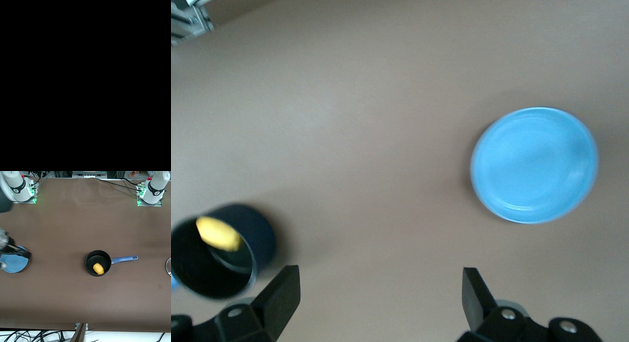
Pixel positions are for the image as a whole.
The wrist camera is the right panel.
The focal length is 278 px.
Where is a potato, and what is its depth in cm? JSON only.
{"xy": [218, 233], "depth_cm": 49.6}
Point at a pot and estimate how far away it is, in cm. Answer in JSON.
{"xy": [256, 230], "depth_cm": 51.1}
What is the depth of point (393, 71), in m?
0.469
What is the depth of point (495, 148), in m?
0.476
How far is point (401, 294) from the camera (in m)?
0.561
